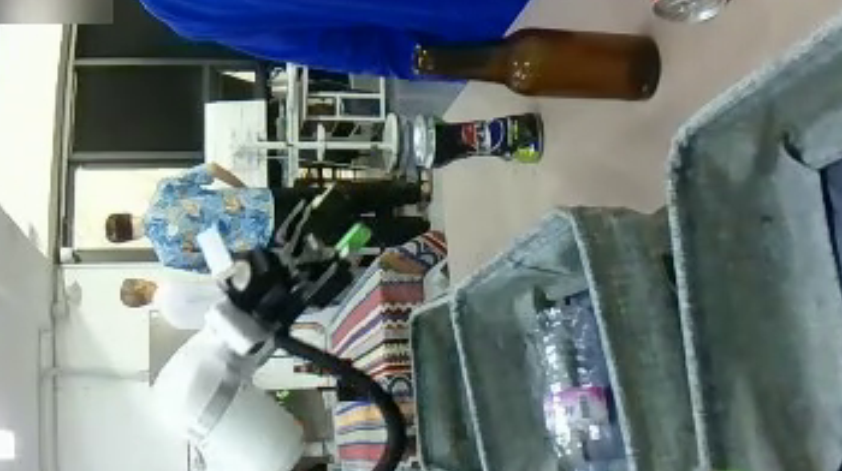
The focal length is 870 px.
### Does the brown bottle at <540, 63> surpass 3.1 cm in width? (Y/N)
Y

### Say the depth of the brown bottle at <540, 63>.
0.636 m

